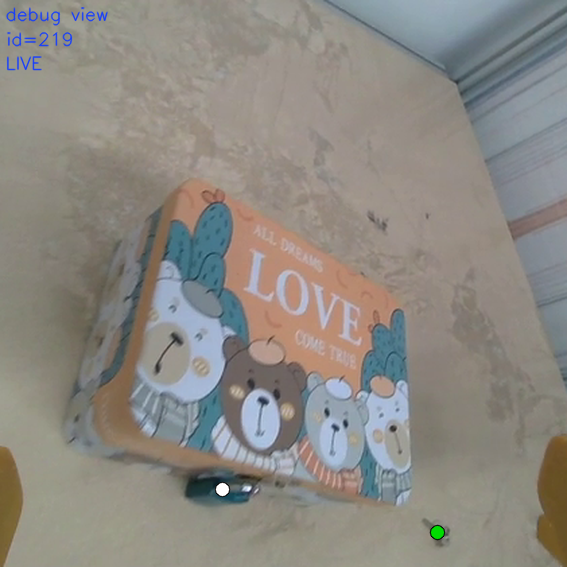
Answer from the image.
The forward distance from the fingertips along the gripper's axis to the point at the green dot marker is 203 millimeters.
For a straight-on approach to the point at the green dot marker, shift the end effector 126 millimeters to the right and 284 millimeters down.
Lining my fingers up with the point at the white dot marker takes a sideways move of 25 millimeters to the left.
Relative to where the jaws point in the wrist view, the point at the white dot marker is 139 millimeters down.
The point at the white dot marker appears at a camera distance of 259 millimeters.
